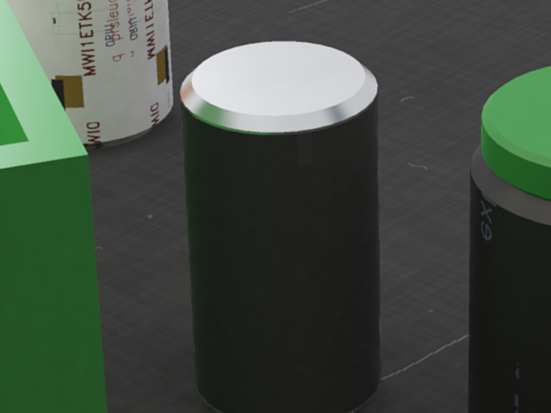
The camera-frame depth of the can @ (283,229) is 80.1 cm.
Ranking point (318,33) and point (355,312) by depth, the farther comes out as point (318,33).
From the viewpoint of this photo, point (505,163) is 75.5 cm away.
